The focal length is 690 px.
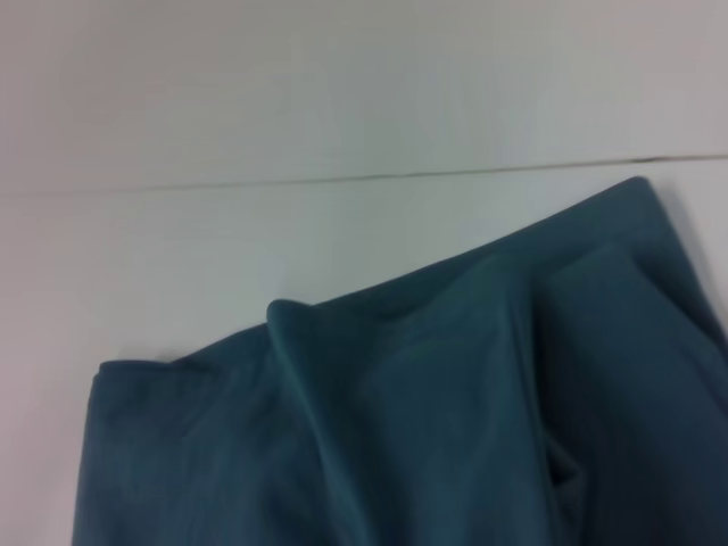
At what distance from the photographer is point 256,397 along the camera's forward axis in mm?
324

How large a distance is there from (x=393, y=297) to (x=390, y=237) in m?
0.04

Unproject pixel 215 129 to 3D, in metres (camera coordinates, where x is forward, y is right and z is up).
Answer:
(0.449, -0.101, 0.096)

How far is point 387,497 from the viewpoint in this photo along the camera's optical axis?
26.7cm

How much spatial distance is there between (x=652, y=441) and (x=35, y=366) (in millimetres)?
334

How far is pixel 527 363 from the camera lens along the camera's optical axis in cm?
27.3

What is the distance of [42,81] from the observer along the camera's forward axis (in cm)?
58.9

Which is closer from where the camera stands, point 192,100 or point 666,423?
point 666,423

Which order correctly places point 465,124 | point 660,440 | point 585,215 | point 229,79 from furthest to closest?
point 229,79 → point 465,124 → point 585,215 → point 660,440

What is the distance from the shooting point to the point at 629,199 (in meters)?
0.29

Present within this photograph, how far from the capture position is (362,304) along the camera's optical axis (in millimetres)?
325

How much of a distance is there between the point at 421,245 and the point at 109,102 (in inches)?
12.44

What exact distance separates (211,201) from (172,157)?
6.3 cm

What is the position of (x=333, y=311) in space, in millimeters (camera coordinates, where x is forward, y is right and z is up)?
(329, -18, -17)

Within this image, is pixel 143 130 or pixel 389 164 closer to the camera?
pixel 389 164

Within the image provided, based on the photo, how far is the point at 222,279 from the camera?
374 millimetres

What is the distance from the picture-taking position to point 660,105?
0.31 meters

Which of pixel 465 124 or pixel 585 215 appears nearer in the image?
pixel 585 215

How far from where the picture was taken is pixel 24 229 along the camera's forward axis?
18.99 inches

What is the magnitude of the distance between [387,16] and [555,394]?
10.77 inches

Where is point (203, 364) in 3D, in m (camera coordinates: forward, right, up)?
(0.349, -0.085, -0.045)

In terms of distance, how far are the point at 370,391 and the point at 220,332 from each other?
0.326 feet

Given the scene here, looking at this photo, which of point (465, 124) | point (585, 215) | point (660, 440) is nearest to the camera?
point (660, 440)
